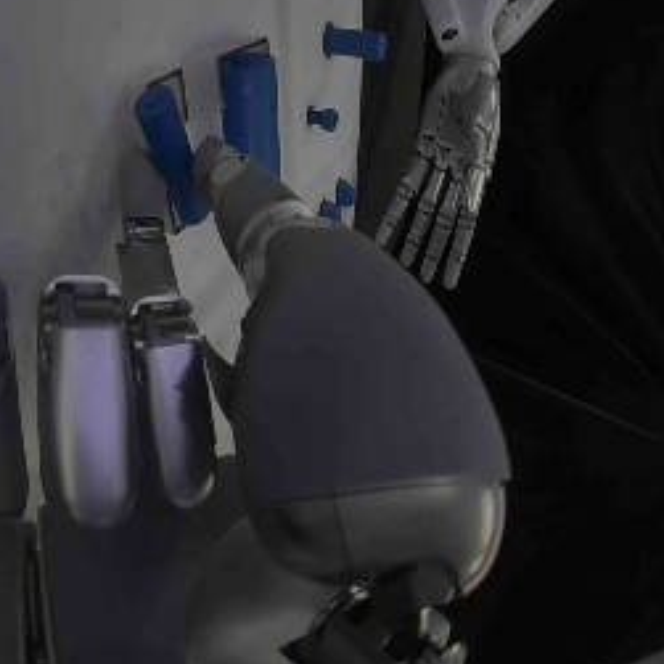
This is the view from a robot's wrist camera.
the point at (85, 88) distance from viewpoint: 9 centimetres
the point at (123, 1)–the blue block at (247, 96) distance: 6 centimetres
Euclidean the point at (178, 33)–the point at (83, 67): 5 centimetres
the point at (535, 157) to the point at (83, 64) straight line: 96 centimetres
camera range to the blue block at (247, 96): 14 centimetres
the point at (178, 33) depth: 12 centimetres
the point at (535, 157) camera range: 79 centimetres
